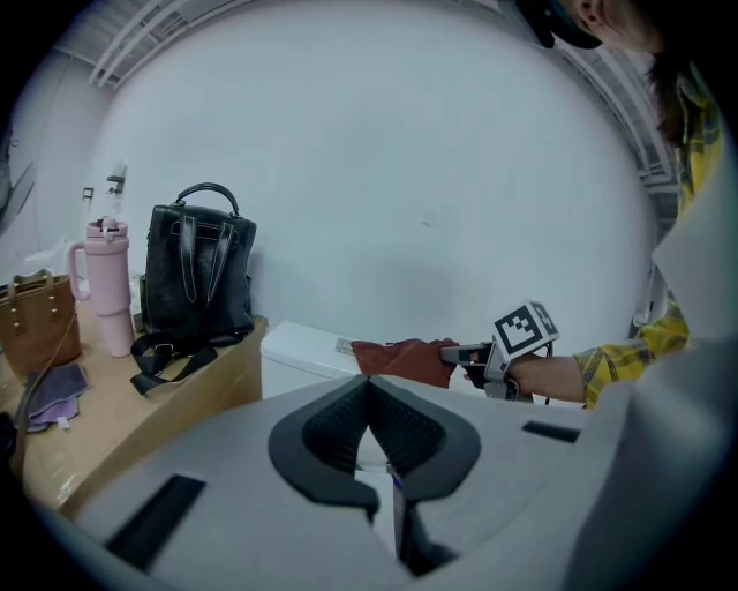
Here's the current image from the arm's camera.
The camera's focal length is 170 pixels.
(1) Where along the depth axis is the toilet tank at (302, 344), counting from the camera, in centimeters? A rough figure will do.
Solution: approximately 33 cm
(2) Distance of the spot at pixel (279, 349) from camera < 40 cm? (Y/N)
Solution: Y
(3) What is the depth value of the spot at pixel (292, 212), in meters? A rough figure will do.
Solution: approximately 0.45 m
